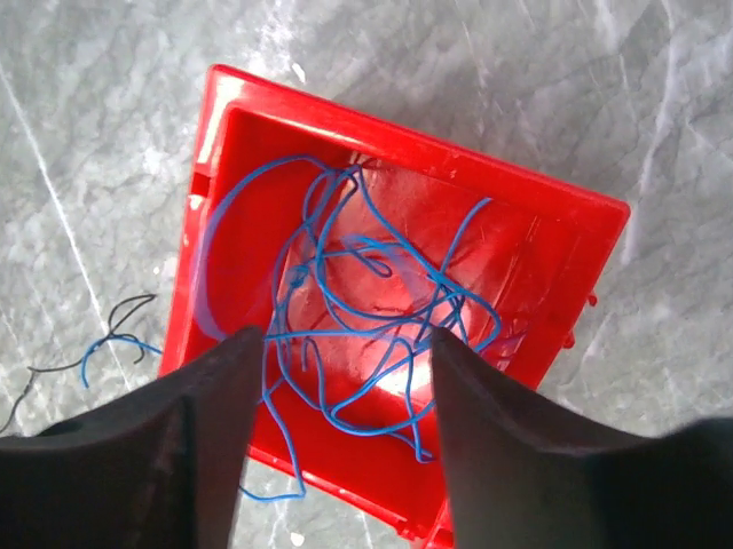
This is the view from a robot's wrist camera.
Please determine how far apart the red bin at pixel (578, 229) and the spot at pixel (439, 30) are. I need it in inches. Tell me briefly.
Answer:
About 4.2 in apart.
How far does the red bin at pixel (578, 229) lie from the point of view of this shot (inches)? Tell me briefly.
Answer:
About 5.0 in from the camera.
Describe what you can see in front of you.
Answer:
I'm looking down at a red plastic bin on a grey, mottled surface, with tangled blue wire inside it and some hanging over its edge. A thin black strand and a bit of blue wire lie to the left of the bin. The dark fingers of my gripper reach in from the bottom of the view.
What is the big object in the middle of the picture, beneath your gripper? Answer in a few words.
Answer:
A red plastic bin
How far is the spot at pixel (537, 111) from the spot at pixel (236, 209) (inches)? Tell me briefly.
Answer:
Around 4.7 in, point to point.
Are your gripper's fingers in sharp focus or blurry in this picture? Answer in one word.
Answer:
Blurry
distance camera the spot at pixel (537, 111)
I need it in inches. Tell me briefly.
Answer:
The spot at pixel (537, 111) sits about 7.5 in away.
